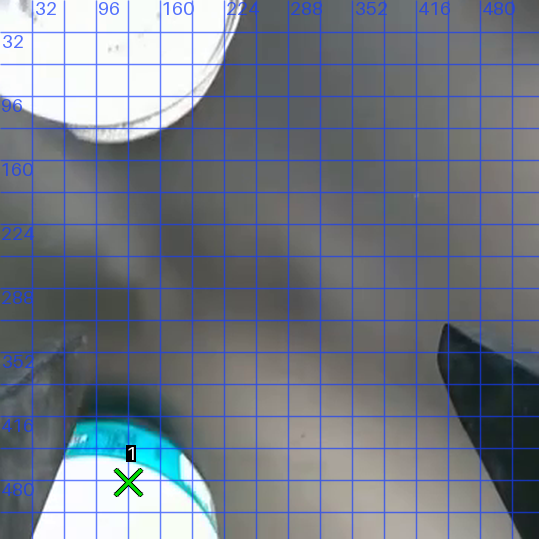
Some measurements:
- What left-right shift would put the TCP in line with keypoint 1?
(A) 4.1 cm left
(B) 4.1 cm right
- (A)
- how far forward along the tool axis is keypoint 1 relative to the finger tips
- 1.4 cm
